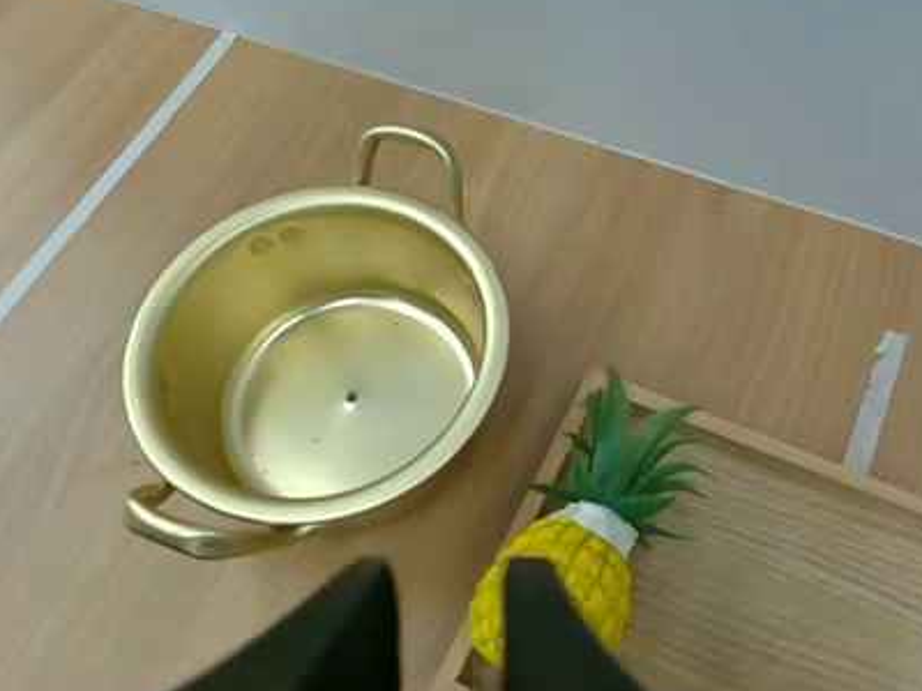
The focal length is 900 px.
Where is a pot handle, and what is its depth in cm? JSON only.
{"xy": [194, 540], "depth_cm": 31.9}
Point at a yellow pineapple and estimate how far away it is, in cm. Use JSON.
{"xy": [625, 480], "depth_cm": 36.8}
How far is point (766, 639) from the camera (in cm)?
37.5
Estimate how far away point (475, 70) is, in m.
0.52
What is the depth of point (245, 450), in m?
0.43
